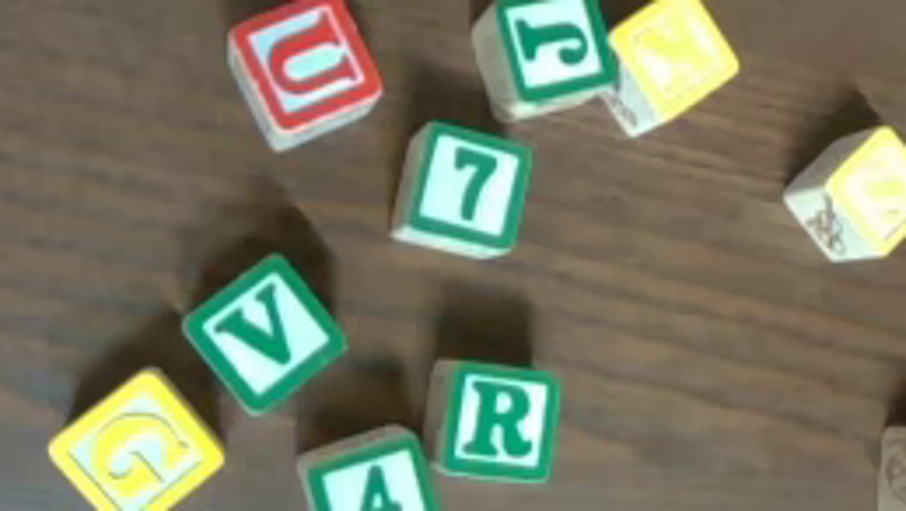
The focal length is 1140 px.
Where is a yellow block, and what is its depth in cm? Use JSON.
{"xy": [883, 190], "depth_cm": 34.8}
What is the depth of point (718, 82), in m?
0.331
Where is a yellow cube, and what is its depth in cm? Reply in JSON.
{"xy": [666, 43], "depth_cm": 32.6}
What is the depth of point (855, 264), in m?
0.378
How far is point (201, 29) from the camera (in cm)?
31.3
